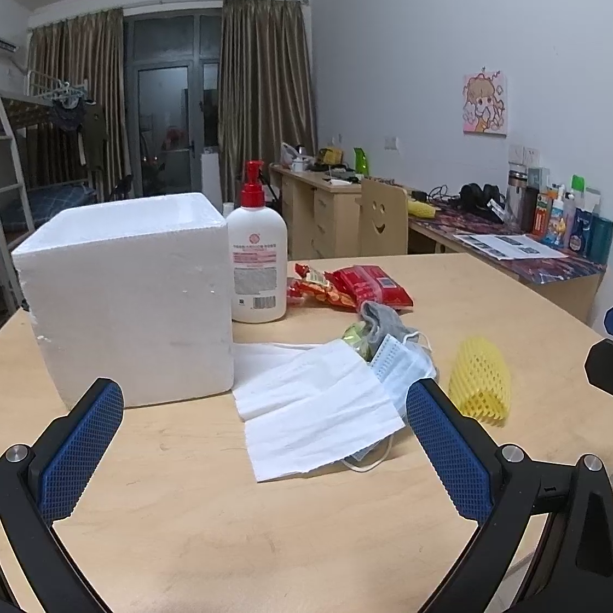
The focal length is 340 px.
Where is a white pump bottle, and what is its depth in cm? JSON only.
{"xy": [259, 263], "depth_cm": 39.1}
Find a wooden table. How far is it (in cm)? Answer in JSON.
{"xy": [207, 531], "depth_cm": 17.2}
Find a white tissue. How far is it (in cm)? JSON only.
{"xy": [317, 411], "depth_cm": 24.1}
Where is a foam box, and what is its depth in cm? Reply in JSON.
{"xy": [131, 301], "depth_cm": 24.0}
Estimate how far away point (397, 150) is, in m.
1.942
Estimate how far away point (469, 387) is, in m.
0.252
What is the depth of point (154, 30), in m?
2.889
